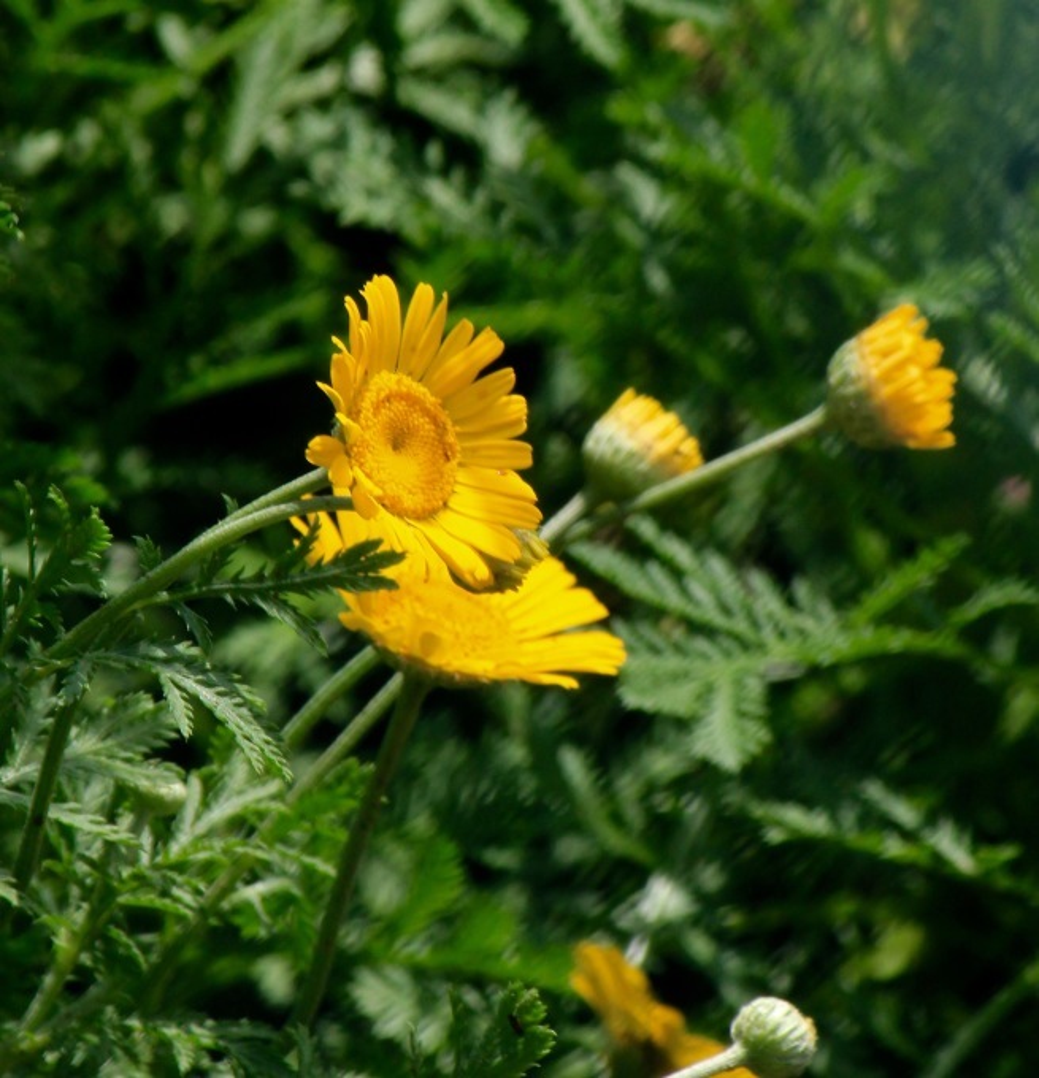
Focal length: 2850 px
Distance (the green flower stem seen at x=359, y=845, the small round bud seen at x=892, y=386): 103 mm.
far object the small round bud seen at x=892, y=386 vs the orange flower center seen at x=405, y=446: The small round bud.
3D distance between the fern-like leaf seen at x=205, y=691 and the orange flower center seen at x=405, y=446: 36 mm.
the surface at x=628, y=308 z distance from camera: 514 mm.
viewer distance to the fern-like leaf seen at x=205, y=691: 307 mm.
